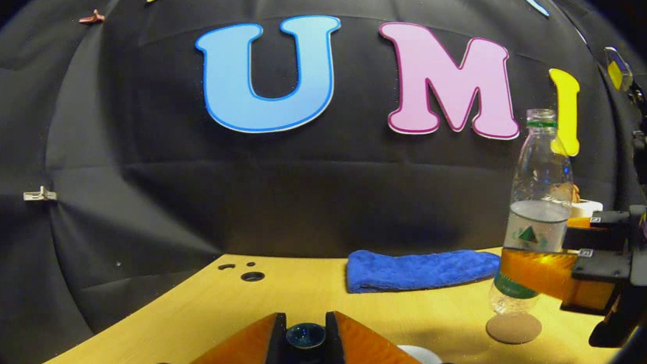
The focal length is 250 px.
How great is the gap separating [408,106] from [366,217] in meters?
0.28

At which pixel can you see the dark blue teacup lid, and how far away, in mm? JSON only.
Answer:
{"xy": [305, 337], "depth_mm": 112}

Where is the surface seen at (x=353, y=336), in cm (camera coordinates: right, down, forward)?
(1.8, 9.0, 10.3)

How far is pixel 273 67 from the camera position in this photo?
0.46 metres

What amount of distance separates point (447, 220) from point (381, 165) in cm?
22.1

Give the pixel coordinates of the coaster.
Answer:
(512,328)

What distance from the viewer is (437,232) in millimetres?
529

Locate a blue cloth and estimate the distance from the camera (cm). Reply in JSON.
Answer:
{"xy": [421, 269], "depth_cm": 46.2}

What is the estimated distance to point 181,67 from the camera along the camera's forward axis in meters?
0.45

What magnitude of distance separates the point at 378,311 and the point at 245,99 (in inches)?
20.10

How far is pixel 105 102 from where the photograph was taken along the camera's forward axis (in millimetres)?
434

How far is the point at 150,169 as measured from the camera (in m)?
0.51

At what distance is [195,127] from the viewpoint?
19.09 inches

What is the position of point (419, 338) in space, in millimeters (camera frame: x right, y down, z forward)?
(138, 235, 252)

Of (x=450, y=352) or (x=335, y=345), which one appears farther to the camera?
(x=450, y=352)

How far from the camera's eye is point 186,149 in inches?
19.66

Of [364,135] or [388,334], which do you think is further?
[364,135]

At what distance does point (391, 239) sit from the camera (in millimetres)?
545

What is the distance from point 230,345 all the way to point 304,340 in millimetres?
41

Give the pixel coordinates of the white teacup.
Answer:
(421, 355)

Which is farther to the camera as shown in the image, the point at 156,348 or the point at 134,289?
the point at 134,289
